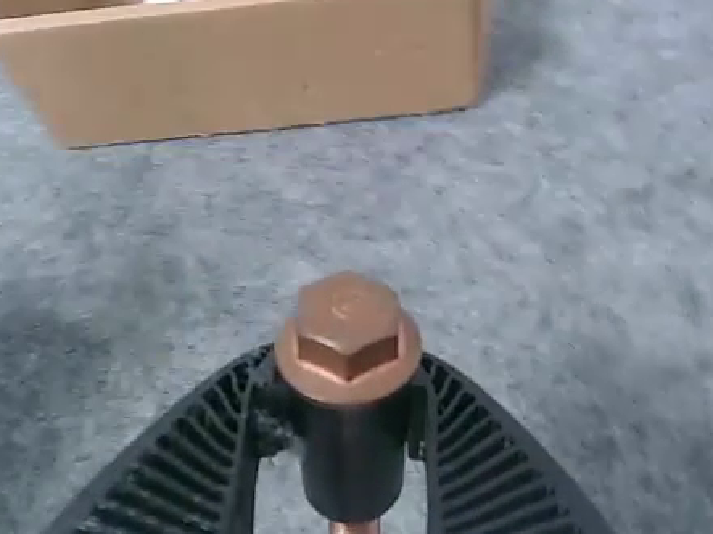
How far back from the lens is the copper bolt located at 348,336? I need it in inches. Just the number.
4.3
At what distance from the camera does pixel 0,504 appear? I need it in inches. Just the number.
9.6
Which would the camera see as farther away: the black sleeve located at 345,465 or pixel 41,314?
pixel 41,314
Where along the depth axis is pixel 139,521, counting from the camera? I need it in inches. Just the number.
3.5
